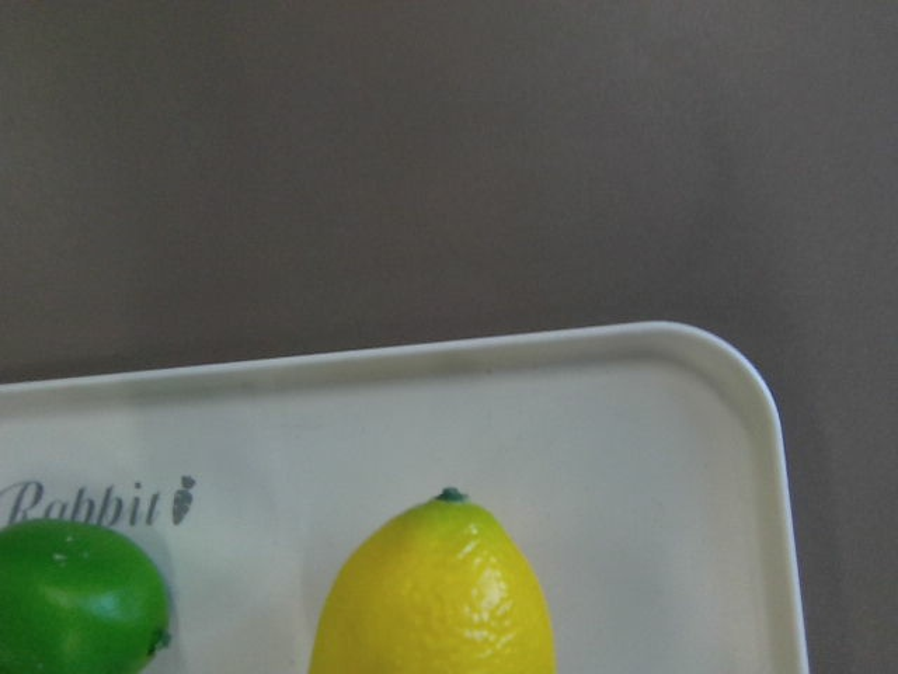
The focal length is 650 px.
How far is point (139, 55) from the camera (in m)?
0.243
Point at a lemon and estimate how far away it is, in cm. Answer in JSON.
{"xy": [438, 596], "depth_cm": 16.5}
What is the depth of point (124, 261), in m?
0.239
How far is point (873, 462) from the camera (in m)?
0.192
